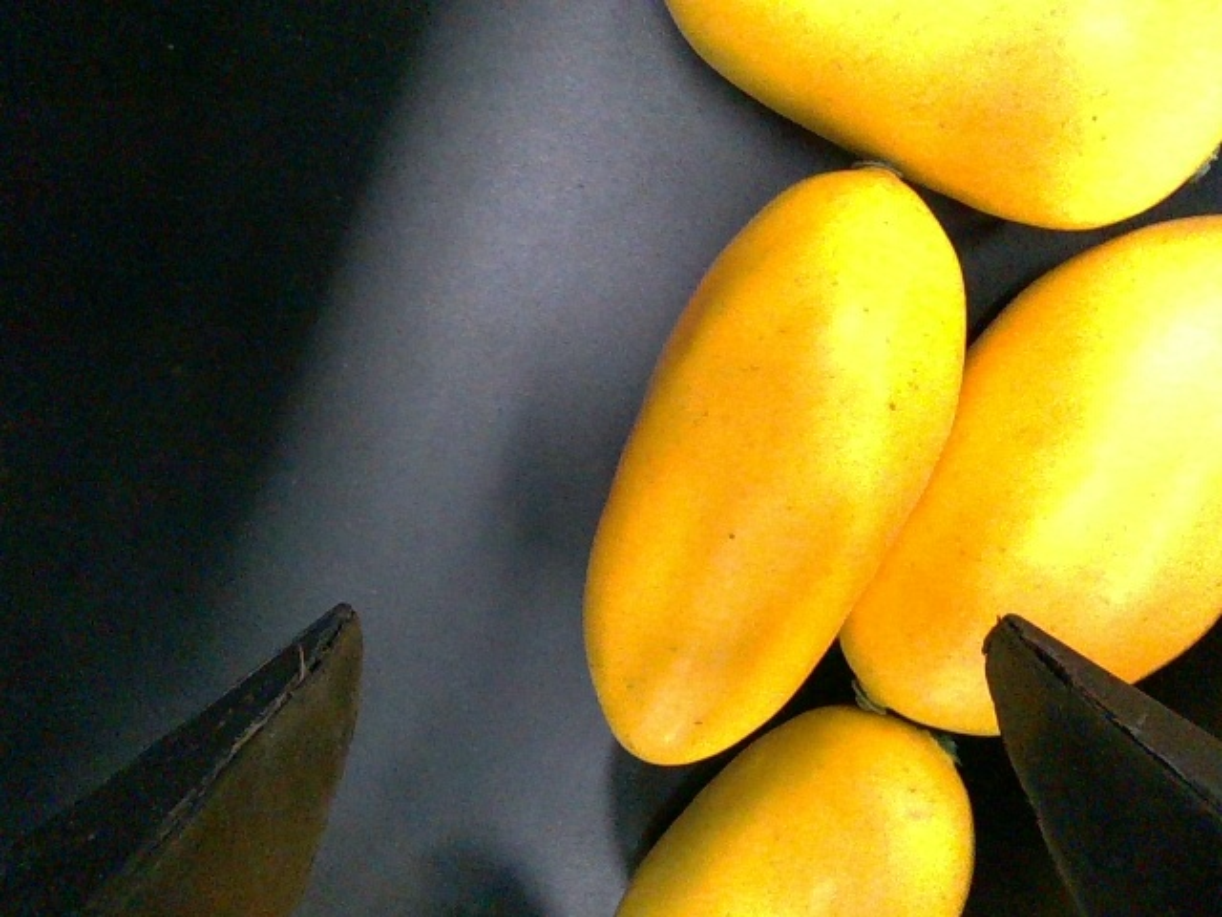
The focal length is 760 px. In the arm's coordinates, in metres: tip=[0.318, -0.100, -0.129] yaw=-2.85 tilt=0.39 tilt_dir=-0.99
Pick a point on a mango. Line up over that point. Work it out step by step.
Mango: at (781, 461)
Spot straight below the gripper: (677, 575)
Gap right in the image ≈ 0.016 m
Gap up in the image ≈ 0.021 m
Image right, in the arm's axes = (cos(yaw), sin(yaw)) = (cos(-2.85), sin(-2.85)) = (-0.958, -0.287)
Image up, in the arm's axes = (-sin(yaw), cos(yaw)) = (0.287, -0.958)
Move = gap right × image right + gap up × image up = 0.016 × (-0.958, -0.287) + 0.021 × (0.287, -0.958) = (-0.009, -0.025) m
Target = tip + move = (0.318, -0.100) + (-0.009, -0.025) = (0.309, -0.125) m
Length of the move = √((-0.009)² + (-0.025)²) = 0.027 m
Lined up to begin with (within 0.02 m)? 0.027 ≥ 0.02, so no
